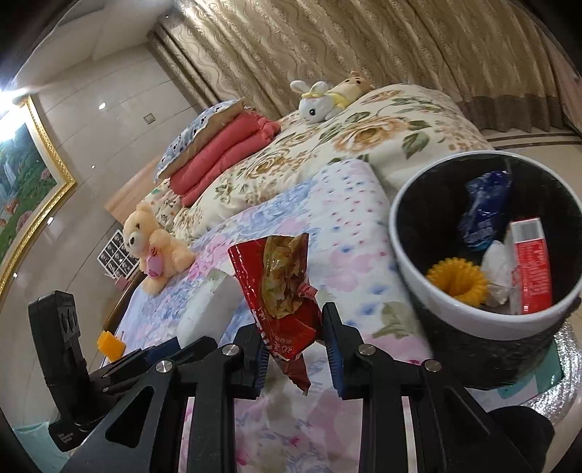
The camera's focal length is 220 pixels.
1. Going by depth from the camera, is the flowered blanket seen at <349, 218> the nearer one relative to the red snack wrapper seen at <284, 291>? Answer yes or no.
no
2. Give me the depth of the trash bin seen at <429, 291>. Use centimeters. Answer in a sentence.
I'd say 12.1 cm.
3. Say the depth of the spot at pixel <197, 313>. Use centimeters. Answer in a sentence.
The spot at pixel <197, 313> sits about 16.9 cm away.
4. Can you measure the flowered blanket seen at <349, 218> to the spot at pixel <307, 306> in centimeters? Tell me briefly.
About 20.5 cm apart.
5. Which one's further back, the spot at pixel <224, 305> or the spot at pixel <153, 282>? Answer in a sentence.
The farther one is the spot at pixel <153, 282>.
